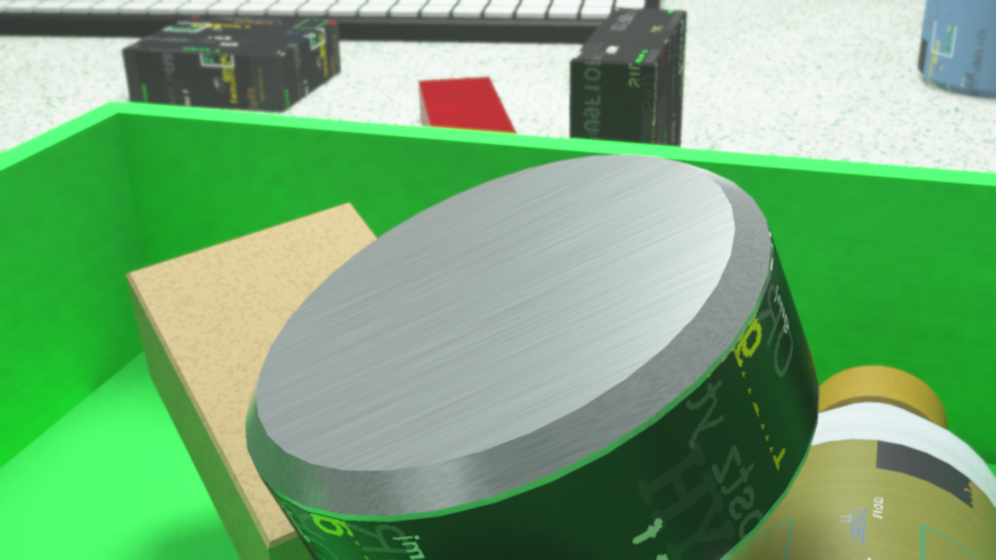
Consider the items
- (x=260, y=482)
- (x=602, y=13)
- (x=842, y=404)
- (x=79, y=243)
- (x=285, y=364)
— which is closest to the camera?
(x=285, y=364)

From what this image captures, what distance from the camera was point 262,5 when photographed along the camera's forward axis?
28.36 inches

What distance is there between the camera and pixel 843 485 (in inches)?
7.81

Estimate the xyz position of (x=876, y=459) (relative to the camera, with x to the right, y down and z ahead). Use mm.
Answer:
(66, 31, 204)

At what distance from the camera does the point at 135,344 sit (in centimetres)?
34.6

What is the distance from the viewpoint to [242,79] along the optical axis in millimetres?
572

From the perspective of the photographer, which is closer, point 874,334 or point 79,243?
point 874,334

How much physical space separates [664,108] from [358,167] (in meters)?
0.136

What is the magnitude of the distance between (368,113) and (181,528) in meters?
0.330

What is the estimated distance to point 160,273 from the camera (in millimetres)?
249

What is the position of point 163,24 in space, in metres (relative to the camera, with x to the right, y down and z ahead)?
(-0.204, -0.155, 0.713)

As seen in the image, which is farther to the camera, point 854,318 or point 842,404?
point 854,318

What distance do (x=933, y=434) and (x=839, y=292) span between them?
0.072 m

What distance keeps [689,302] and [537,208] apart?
0.047 metres

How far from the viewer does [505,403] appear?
151 mm

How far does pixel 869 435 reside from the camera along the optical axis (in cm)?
21.1

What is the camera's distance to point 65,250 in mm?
310

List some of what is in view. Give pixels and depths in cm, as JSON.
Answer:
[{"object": "can", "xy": [545, 376], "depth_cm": 15.2}]
